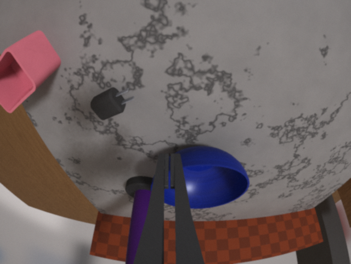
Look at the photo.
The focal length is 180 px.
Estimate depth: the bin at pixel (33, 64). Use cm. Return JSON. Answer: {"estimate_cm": 13.7}
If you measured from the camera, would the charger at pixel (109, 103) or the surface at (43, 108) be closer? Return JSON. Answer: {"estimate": "charger at pixel (109, 103)"}
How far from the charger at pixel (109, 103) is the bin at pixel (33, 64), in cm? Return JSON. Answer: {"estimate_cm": 10.2}
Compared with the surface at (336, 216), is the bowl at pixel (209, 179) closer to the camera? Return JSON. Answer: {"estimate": true}
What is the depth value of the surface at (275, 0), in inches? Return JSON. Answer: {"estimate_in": 4.9}
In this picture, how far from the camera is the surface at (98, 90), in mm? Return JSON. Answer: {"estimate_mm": 212}
